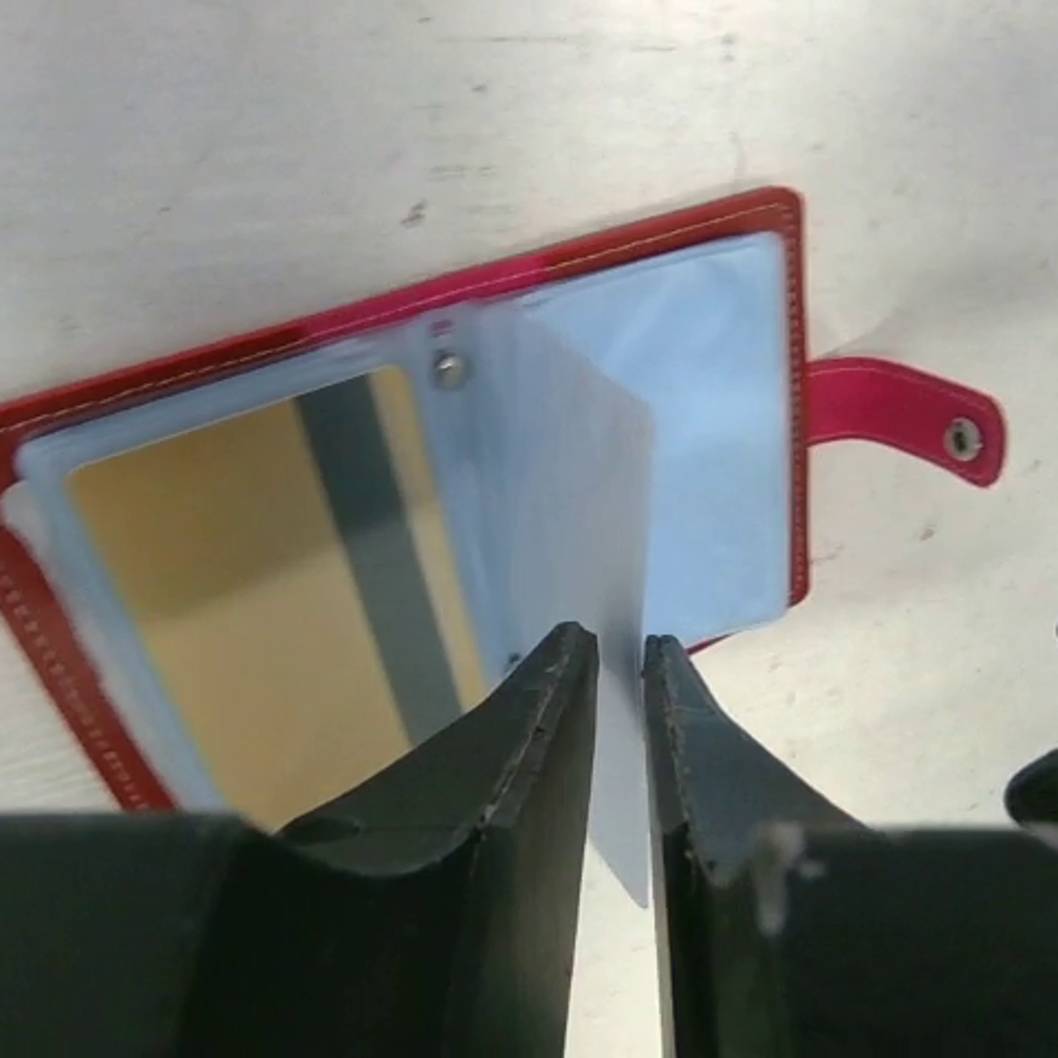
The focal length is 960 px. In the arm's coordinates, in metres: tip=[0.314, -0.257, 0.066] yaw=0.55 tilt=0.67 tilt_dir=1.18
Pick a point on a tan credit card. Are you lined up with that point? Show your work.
Tan credit card: pixel (261, 519)
Going straight down, the gripper lands at: (540, 572)
Error right in the picture ≈ -0.040 m
Error up in the picture ≈ 0.012 m
Picture right, in the arm's axes = (cos(yaw), sin(yaw)) = (cos(0.55), sin(0.55)) = (0.853, 0.523)
Picture up, in the arm's axes = (-sin(yaw), cos(yaw)) = (-0.523, 0.853)
Move = error right * picture right + error up * picture up = -0.040 * (0.853, 0.523) + 0.012 * (-0.523, 0.853) = (-0.040, -0.011) m
Target = tip + move = (0.314, -0.257) + (-0.040, -0.011) = (0.274, -0.268) m
Distance to move = sqrt((-0.040)^2 + (-0.011)^2) = 0.041 m
Lined up (within 0.02 m)? 0.041 >= 0.02, so no
